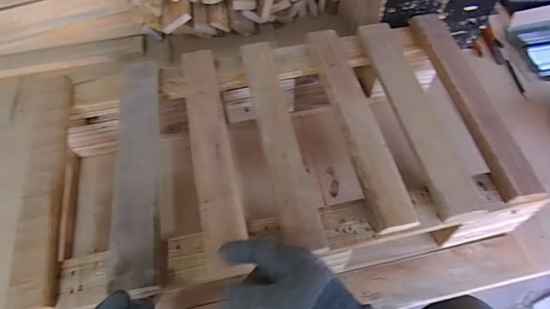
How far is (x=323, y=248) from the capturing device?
16.22 inches

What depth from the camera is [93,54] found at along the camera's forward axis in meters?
0.797

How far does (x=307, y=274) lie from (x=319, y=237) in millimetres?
117

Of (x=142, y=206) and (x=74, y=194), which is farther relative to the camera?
(x=74, y=194)

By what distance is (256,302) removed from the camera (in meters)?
0.300

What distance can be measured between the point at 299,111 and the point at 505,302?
2.875 ft

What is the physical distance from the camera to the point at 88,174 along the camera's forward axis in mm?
615

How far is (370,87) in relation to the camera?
675 mm

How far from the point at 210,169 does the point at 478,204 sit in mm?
333

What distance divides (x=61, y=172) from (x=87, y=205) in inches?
5.14

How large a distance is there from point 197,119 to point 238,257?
22.0cm

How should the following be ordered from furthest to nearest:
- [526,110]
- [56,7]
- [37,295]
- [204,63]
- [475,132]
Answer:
[56,7] → [526,110] → [204,63] → [475,132] → [37,295]

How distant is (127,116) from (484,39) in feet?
2.331

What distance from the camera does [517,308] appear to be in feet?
3.402

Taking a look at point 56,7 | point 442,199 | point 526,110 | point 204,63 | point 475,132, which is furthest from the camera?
point 56,7

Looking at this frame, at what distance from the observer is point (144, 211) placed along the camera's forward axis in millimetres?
431

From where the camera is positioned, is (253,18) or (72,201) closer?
(72,201)

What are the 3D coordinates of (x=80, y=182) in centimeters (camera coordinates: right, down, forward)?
(-32.0, 4.6, 60.7)

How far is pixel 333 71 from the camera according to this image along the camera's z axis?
21.81 inches

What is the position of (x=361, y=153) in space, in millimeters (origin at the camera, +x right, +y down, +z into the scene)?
(113, -1, 476)

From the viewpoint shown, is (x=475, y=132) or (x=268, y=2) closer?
(x=475, y=132)

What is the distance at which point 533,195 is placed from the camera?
1.472ft

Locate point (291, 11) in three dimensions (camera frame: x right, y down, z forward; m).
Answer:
(0.036, -0.314, 0.797)
